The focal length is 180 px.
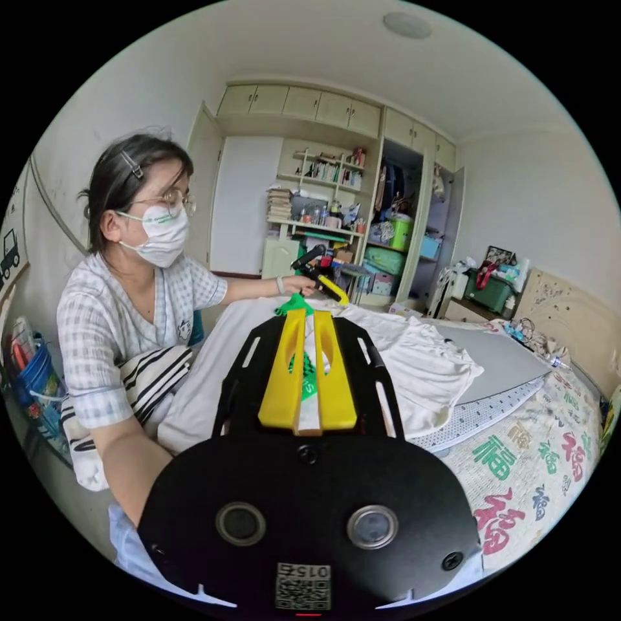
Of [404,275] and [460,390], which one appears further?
[404,275]

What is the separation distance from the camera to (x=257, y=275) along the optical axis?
278.7 centimetres

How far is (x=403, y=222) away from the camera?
2150 mm

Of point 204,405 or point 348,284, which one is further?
point 348,284

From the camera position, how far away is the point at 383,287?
2595 millimetres

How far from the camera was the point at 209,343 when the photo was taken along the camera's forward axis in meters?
0.392

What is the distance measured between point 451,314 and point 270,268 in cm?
221.0

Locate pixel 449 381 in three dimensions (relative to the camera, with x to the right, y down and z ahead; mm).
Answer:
(334, 161, 348)

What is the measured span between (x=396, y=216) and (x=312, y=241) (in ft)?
4.036

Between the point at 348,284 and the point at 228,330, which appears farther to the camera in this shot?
the point at 348,284

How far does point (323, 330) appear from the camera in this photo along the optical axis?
0.105 meters

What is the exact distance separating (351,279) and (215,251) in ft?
6.988

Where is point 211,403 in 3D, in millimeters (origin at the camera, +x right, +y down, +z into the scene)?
(-155, 139, 241)

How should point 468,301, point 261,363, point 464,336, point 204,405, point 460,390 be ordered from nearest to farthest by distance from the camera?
point 261,363
point 204,405
point 460,390
point 464,336
point 468,301

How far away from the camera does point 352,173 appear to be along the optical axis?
221.8 cm

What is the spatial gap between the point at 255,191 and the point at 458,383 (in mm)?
3014

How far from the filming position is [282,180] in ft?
7.466

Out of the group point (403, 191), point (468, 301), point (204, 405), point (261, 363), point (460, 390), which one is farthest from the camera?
point (403, 191)

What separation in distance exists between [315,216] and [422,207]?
1.466m

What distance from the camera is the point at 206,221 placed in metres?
2.191

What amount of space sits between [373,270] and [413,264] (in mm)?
580

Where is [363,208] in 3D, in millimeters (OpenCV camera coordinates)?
(724, -1480, 2241)

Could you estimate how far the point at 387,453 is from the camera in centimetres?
4.3
